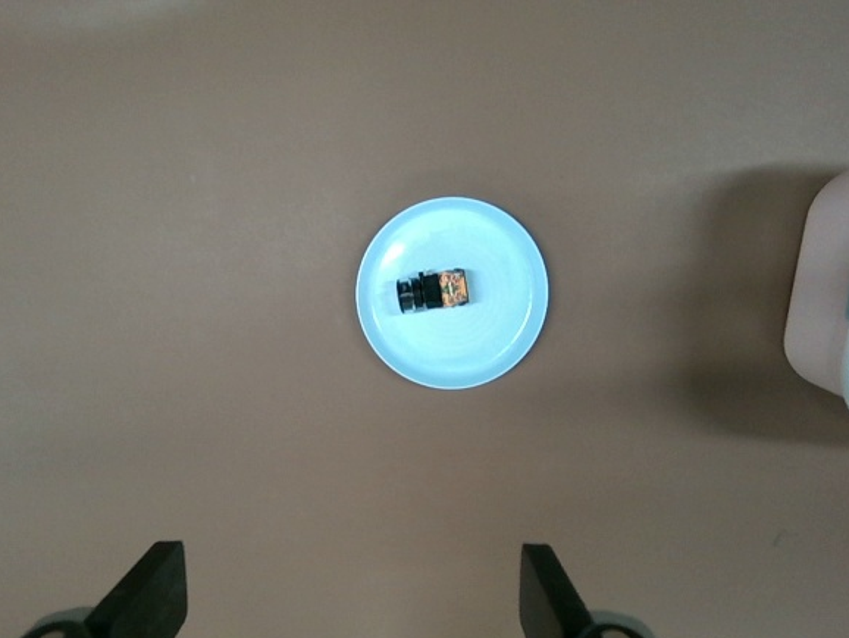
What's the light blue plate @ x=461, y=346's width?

186 millimeters

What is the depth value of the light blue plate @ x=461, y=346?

573 millimeters

